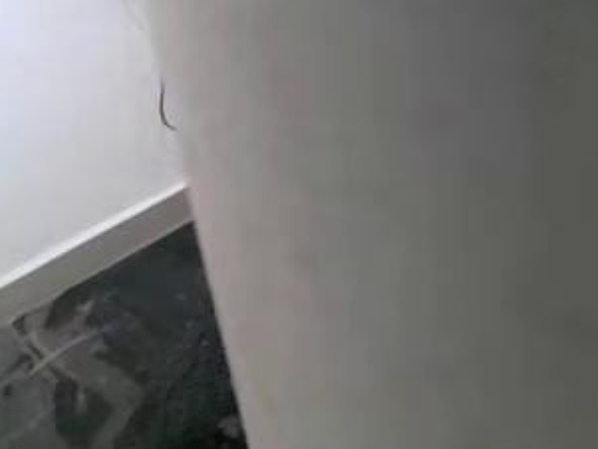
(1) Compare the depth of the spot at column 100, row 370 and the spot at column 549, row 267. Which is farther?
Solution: The spot at column 100, row 370.
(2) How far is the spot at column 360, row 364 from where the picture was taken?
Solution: 5.1 centimeters.
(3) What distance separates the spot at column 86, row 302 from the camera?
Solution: 36.9 centimeters.
